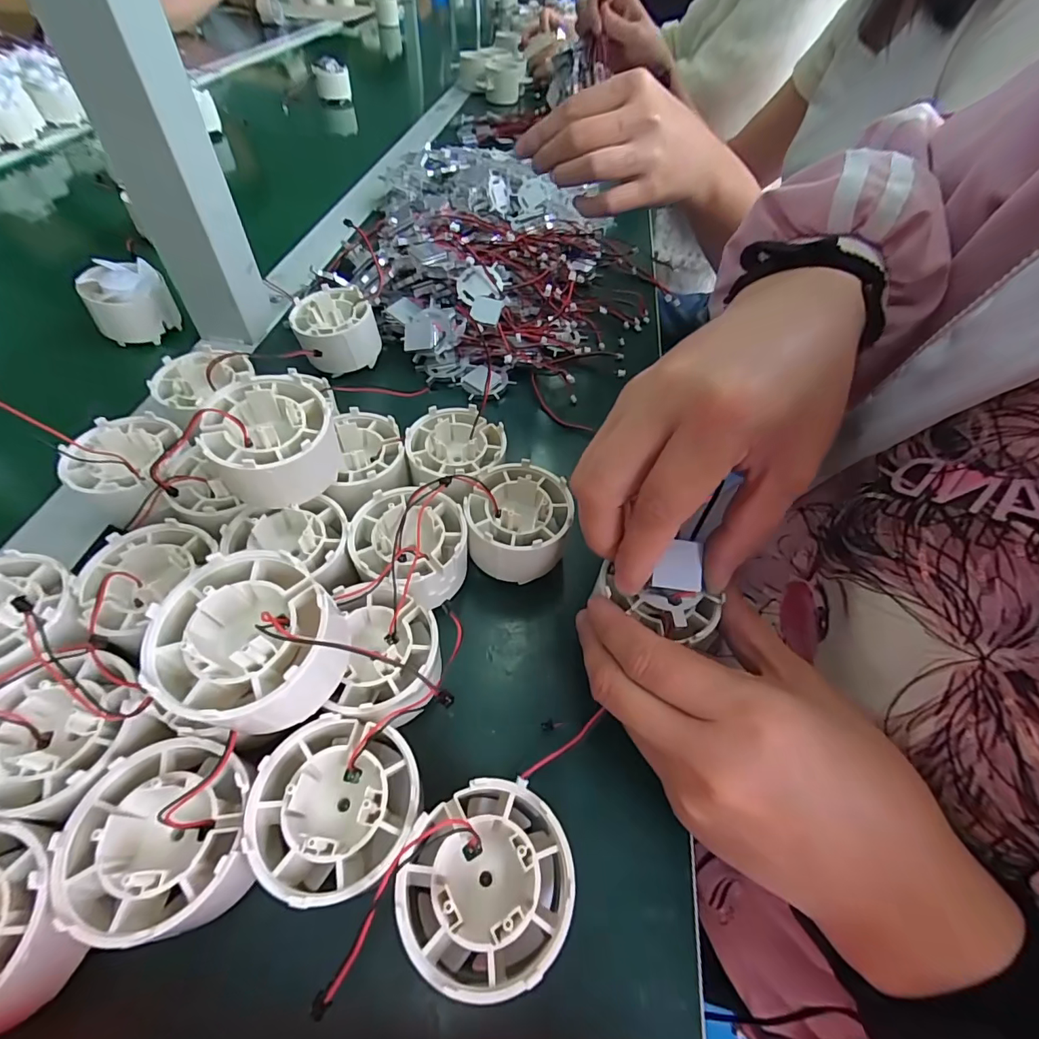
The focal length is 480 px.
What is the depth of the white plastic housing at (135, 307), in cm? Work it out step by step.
Endpoints: (82, 302), (175, 302)
Physical span: about 6.7 cm
Span in pixels = 175 - 82 = 93 px
Depth = focal length * physical span / span in pixels = 480 * 6.7 / 93 = 34.6 cm
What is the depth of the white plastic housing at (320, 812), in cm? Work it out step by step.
Endpoints: (330, 713), (330, 905)
Physical span: about 6.6 cm
Span in pixels = 905 - 713 = 192 px
Depth = focal length * physical span / span in pixels = 480 * 6.6 / 192 = 16.5 cm
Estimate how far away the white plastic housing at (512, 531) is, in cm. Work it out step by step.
Endpoints: (521, 460), (521, 585)
Physical span: about 6.1 cm
Span in pixels = 585 - 460 = 125 px
Depth = focal length * physical span / span in pixels = 480 * 6.1 / 125 = 23.4 cm
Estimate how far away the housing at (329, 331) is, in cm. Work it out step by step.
Endpoints: (291, 328), (378, 328)
Physical span: about 6.0 cm
Span in pixels = 378 - 291 = 87 px
Depth = focal length * physical span / span in pixels = 480 * 6.0 / 87 = 33.1 cm
